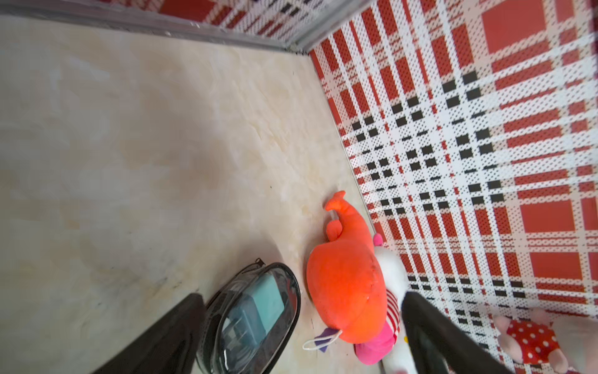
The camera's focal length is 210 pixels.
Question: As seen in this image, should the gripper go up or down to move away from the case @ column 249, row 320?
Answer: up

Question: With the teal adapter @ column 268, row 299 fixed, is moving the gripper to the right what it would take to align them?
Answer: no

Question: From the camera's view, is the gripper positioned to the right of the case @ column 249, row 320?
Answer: yes

